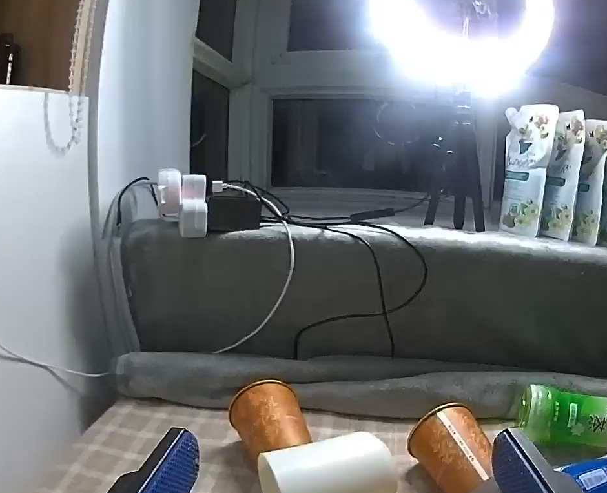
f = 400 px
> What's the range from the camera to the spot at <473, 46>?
47.4cm.
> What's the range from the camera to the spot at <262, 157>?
119.8cm.
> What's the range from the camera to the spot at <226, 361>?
44.6cm.
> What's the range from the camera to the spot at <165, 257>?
47.7cm.
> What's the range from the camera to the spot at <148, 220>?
50.4cm.
